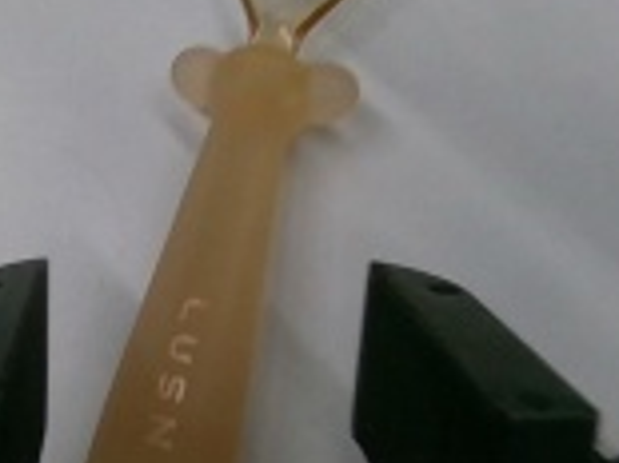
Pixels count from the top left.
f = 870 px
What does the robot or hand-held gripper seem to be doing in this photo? It seems to be lining up to pick up a tan utensil from a pale surface.
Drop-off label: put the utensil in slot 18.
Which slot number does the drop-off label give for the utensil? Slot 18
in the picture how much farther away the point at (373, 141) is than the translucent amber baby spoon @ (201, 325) 2.7 centimetres
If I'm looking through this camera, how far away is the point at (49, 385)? 11.5 centimetres
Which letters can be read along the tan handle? LUSN
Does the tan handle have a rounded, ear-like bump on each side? Yes, there is a rounded bump on each side of the handle.
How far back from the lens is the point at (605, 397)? 12.4 centimetres
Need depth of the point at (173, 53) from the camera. 14.0 centimetres
